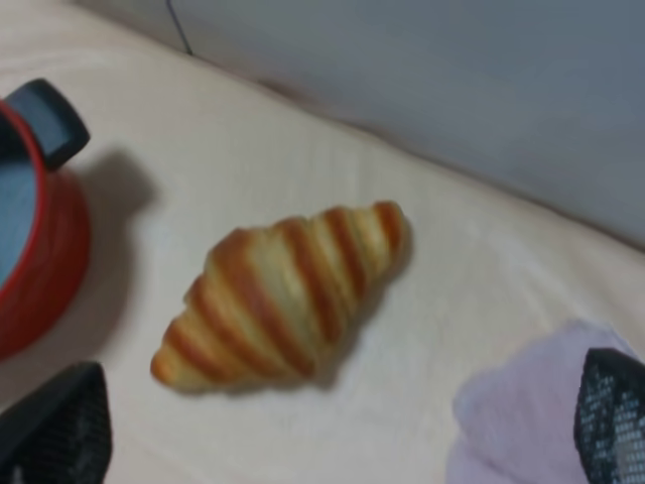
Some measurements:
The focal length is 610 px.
- distance camera to the croissant at pixel 287,298 (m): 0.293
- Euclidean distance the spot at 485,129 to the croissant at pixel 287,298 (m): 0.141
- est. distance the spot at 153,462 to the spot at 527,203 (m): 0.250
